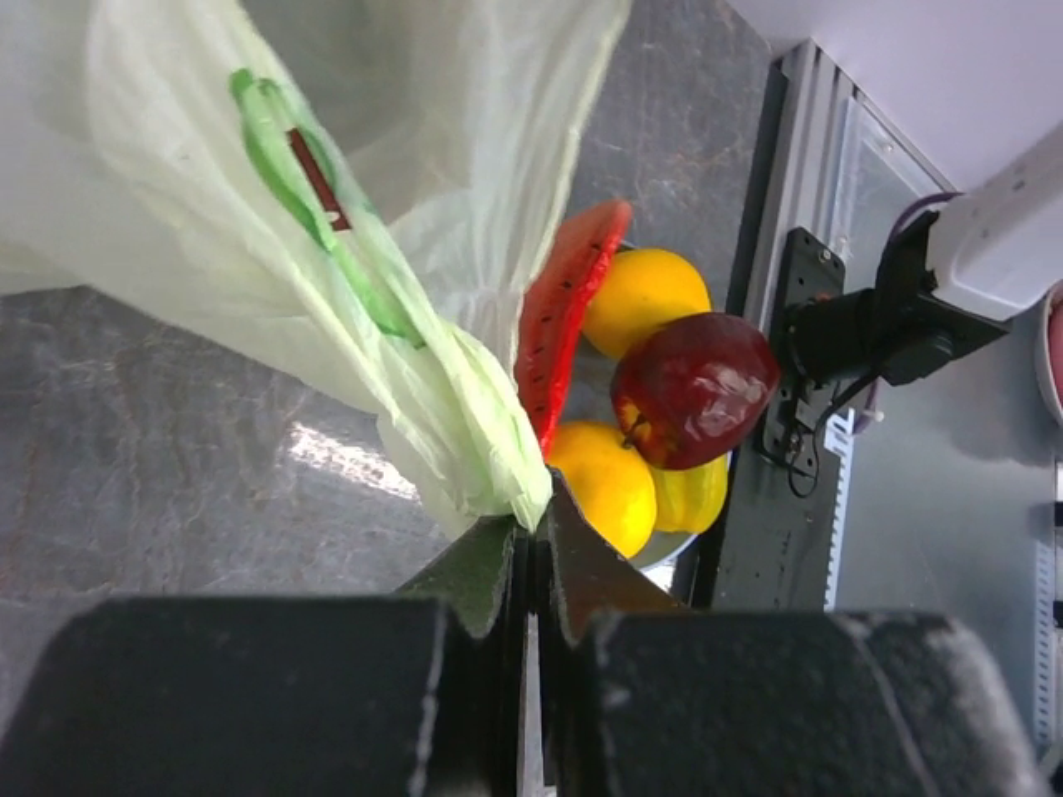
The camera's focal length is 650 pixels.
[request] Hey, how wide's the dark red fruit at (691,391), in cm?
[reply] Best guess: 8.4 cm.
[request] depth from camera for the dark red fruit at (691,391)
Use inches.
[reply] The dark red fruit at (691,391) sits about 11.9 in away.
